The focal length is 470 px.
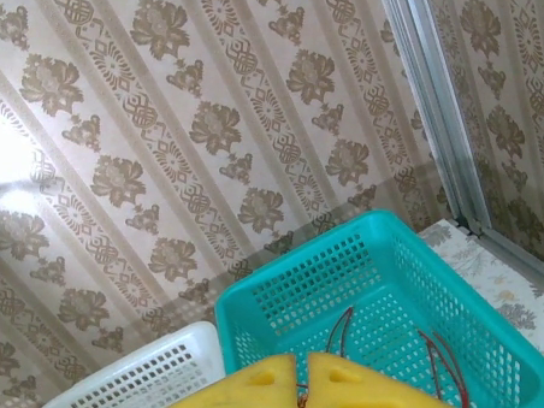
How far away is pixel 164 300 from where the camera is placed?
68.6cm

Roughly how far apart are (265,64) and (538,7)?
0.31 meters

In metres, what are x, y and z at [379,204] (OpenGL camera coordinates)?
(0.164, 0.000, -0.709)

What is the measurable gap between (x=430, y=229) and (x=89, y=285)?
1.649 feet

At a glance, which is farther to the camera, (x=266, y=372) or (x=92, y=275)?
(x=92, y=275)

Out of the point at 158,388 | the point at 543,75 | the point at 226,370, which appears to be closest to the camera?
the point at 543,75

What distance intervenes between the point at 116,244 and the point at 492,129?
20.19 inches

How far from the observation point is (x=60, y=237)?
2.026 feet

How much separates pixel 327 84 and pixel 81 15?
12.02 inches

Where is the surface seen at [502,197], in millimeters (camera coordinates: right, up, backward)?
(325, 8, -645)

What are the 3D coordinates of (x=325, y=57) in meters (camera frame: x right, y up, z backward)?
(0.070, 0.190, -0.605)

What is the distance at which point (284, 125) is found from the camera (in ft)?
2.06

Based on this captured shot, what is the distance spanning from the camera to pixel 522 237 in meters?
0.65

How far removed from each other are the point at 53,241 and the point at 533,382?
0.56m

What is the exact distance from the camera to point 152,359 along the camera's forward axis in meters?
0.60

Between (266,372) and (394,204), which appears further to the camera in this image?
(394,204)

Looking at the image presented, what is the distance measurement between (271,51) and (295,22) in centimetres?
4.6

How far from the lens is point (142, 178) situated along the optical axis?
2.011 feet

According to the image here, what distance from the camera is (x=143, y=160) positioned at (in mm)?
605

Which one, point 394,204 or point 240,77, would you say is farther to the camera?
point 394,204

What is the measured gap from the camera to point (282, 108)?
0.62 meters

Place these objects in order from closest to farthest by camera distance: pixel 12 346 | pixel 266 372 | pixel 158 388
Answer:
pixel 266 372
pixel 158 388
pixel 12 346

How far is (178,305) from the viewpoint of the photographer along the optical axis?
695 millimetres
